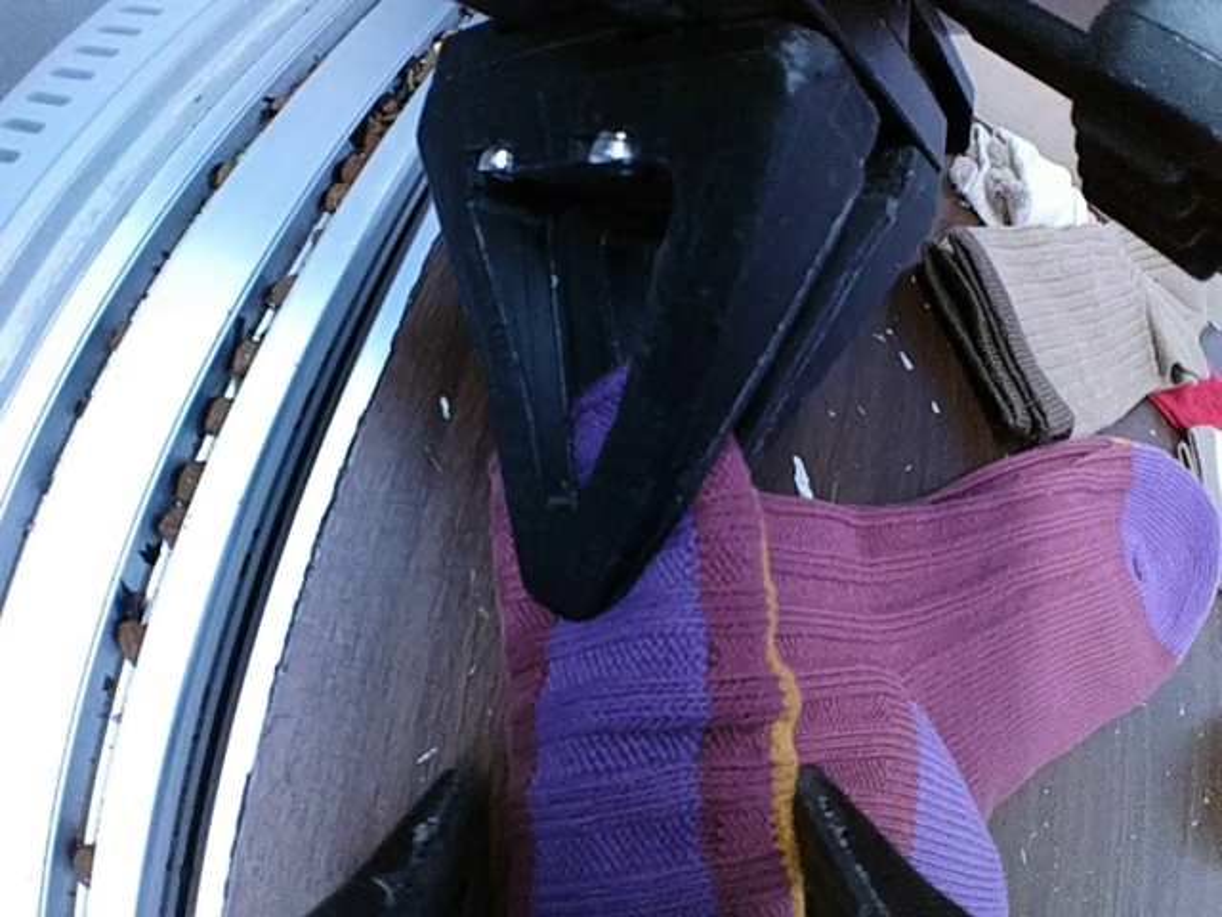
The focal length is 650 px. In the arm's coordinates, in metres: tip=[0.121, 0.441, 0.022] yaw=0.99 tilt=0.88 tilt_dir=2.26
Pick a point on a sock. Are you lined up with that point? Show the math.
Sock: pixel (1033, 597)
Where the gripper would land, going straight down: (630, 803)
Error right in the image ≈ 0.103 m
Error up in the image ≈ 0.034 m
Image right, in the arm's axes = (cos(yaw), sin(yaw)) = (cos(0.99), sin(0.99)) = (0.549, 0.836)
Image up, in the arm's axes = (-sin(yaw), cos(yaw)) = (-0.836, 0.549)
Move = error right * image right + error up * image up = 0.103 * (0.549, 0.836) + 0.034 * (-0.836, 0.549) = (0.028, 0.105) m
Goal = tip + move = (0.121, 0.441) + (0.028, 0.105) = (0.149, 0.546) m
Length of the move = sqrt(0.028^2 + 0.105^2) = 0.109 m
Lined up (within 0.02 m)? 0.109 >= 0.02, so no
